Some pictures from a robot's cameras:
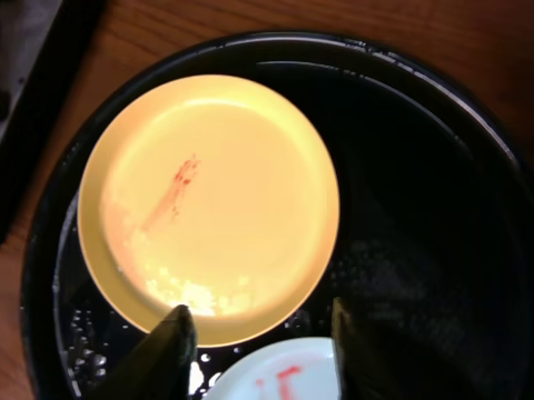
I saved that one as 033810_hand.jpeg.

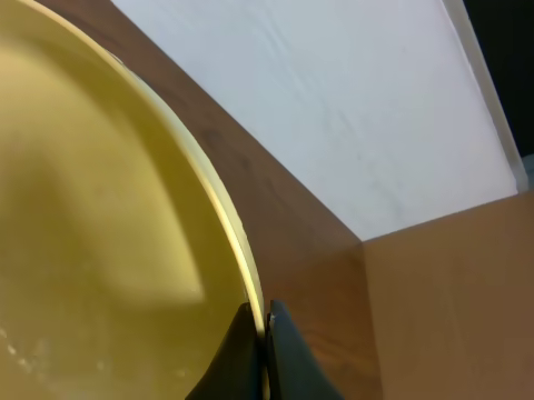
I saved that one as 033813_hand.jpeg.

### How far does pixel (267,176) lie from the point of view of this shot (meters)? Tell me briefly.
0.676 meters or so.

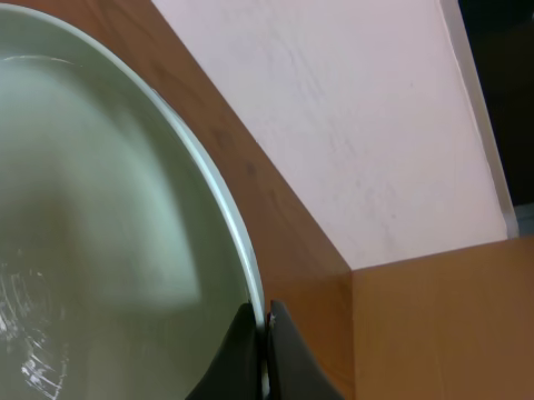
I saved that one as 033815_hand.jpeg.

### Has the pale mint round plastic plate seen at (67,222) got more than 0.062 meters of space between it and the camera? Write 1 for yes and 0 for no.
1

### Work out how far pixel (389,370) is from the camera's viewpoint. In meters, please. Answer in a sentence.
It's 0.739 meters away.

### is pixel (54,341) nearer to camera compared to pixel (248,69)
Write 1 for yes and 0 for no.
1

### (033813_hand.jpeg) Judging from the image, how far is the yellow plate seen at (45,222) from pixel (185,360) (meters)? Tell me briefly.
0.071 meters

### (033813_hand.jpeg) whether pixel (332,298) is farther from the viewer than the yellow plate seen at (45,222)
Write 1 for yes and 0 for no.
1

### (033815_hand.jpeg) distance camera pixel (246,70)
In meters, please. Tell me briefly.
Looks like 0.590 meters.

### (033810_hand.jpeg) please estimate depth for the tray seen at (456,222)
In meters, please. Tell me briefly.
Depth: 0.230 meters.

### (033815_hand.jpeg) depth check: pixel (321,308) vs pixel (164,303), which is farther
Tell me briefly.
Pixel (321,308), I'd say.

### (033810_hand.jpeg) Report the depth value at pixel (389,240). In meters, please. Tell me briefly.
About 0.236 meters from the camera.

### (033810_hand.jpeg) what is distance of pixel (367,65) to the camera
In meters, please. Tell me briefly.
Maybe 0.240 meters.

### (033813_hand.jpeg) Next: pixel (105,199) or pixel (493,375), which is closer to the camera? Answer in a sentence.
It looks like pixel (105,199) is nearer.

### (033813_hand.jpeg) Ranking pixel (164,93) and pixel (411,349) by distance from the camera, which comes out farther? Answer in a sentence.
Pixel (411,349) sits farther back.

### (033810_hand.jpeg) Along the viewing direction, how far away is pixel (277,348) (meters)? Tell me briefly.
Estimated at 0.231 meters.

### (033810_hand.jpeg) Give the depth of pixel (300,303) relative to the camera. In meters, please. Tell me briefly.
Depth: 0.226 meters.

